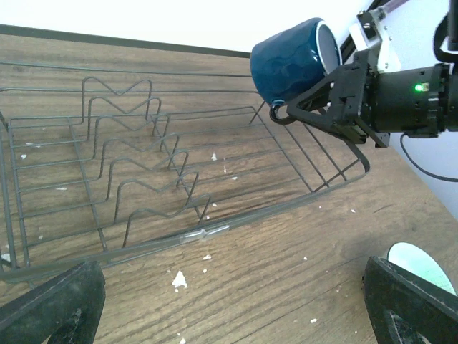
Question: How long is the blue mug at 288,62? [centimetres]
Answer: 10.6 centimetres

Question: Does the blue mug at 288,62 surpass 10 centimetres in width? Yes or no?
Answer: No

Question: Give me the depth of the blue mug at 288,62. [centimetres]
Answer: 31.4 centimetres

